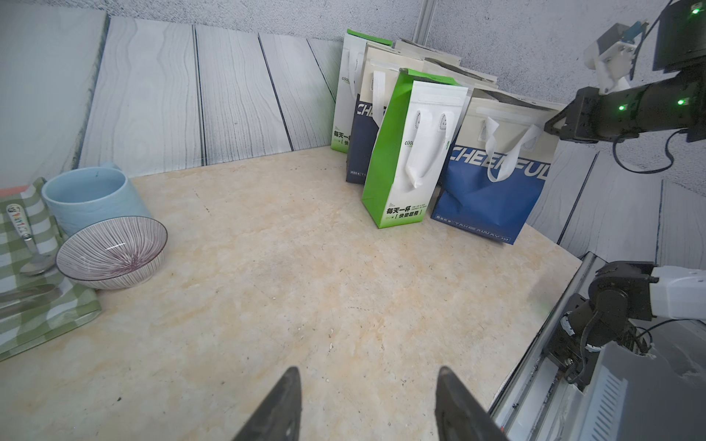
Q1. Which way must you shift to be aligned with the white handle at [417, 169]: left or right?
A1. Going by the photo, right.

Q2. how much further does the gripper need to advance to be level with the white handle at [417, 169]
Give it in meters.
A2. 0.418 m or so.

